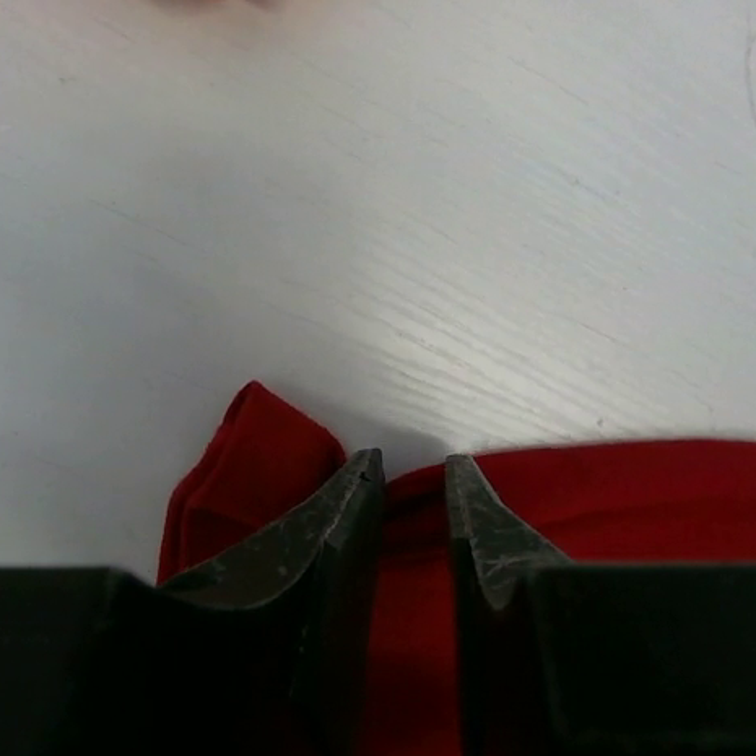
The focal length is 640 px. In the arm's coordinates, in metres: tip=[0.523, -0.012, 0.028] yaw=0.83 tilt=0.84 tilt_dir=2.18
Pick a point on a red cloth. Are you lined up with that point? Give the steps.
Red cloth: pixel (630, 499)
Spot straight below the gripper: (408, 464)
Offset right in the image ≈ 0.058 m
Offset up in the image ≈ -0.012 m
Image right, in the arm's axes = (cos(yaw), sin(yaw)) = (cos(0.83), sin(0.83)) = (0.675, 0.738)
Image up, in the arm's axes = (-sin(yaw), cos(yaw)) = (-0.738, 0.675)
Move = offset right × image right + offset up × image up = 0.058 × (0.675, 0.738) + (-0.012) × (-0.738, 0.675) = (0.048, 0.035) m
Target = tip + move = (0.523, -0.012) + (0.048, 0.035) = (0.571, 0.023) m
Length of the move = √(0.048² + 0.035²) = 0.059 m
Lined up (within 0.02 m)? 0.059 ≥ 0.02, so no
